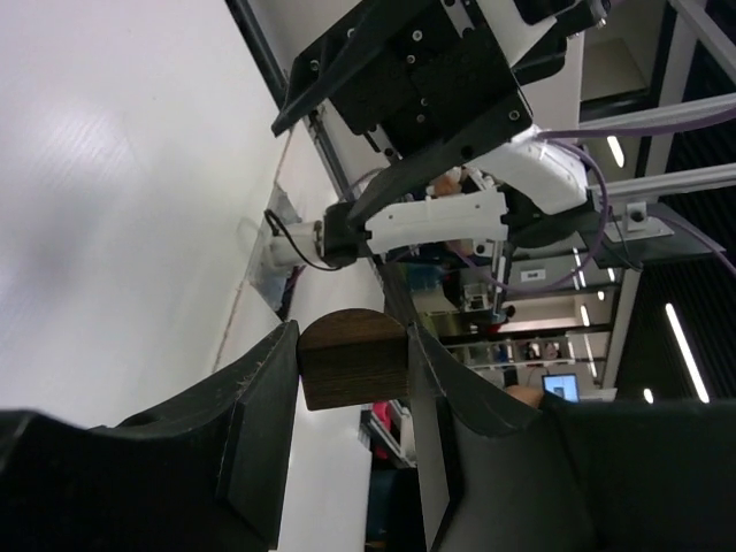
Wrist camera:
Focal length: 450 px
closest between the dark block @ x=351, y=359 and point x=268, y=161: The dark block @ x=351, y=359.
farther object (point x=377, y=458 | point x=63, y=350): Point x=377, y=458.
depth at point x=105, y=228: 0.410 m.
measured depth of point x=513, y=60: 0.260 m.
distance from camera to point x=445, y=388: 0.088 m.
